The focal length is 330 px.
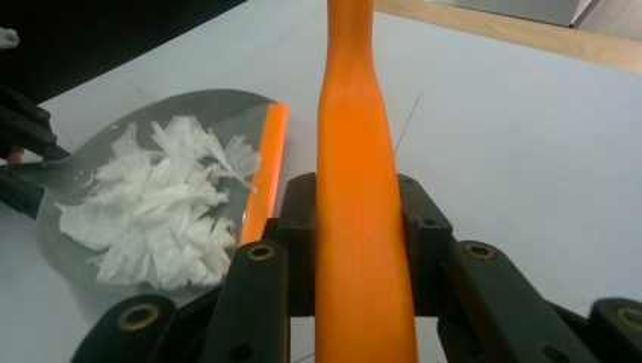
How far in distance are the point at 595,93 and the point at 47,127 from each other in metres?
0.461

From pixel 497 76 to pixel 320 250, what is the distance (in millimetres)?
319

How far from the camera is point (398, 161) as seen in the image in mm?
267

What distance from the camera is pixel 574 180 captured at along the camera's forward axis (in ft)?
0.762

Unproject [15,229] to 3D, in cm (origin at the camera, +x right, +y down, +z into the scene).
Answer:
(-25.5, 4.0, 27.4)

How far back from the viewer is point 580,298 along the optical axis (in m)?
0.182

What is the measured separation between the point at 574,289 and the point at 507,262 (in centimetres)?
16.5

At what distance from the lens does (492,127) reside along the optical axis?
10.90 inches

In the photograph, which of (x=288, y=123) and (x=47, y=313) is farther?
(x=288, y=123)

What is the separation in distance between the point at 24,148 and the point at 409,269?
0.987ft

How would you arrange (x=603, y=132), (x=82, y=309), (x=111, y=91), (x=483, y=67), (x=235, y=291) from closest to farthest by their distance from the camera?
(x=235, y=291)
(x=82, y=309)
(x=603, y=132)
(x=483, y=67)
(x=111, y=91)

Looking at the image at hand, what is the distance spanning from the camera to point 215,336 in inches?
1.93

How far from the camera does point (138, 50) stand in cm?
47.5

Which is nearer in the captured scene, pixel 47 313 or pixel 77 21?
pixel 47 313

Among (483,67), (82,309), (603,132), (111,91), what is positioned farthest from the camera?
(111,91)

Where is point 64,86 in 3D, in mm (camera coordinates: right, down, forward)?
(-338, -125, 431)

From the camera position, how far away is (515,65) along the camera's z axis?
0.327m

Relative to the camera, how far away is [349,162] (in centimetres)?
9.4

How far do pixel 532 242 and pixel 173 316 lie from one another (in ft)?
0.719

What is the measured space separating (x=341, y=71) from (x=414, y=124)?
18.4 cm

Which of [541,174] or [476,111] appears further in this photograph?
[476,111]

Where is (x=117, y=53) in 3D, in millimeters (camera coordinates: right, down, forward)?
(-287, -181, 462)

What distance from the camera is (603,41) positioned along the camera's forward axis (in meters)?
0.365
